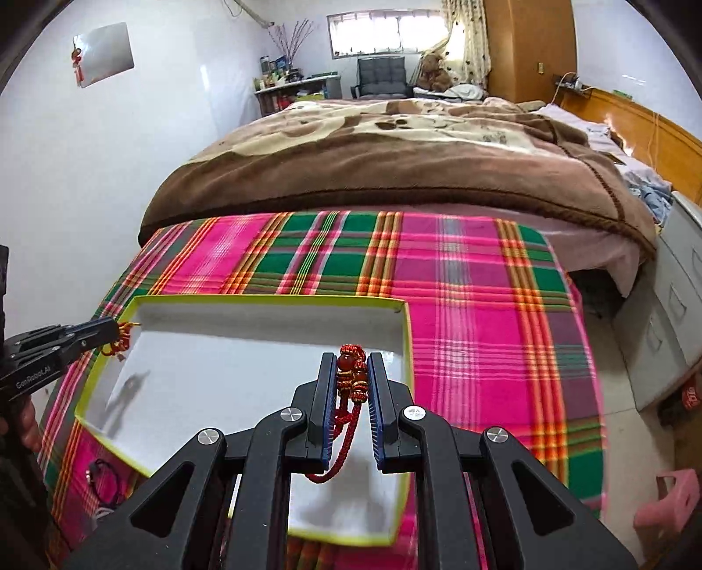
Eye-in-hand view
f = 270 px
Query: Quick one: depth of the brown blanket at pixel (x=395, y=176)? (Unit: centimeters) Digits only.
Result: 56.9
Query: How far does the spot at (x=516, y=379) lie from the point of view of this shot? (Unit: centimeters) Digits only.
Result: 16.0
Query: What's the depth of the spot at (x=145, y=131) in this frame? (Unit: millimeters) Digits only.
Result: 1045
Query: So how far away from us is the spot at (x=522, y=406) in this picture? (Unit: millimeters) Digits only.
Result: 146
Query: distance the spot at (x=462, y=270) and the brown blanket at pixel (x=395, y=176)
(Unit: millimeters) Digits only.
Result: 412
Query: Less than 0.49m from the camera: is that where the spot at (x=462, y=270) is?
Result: yes
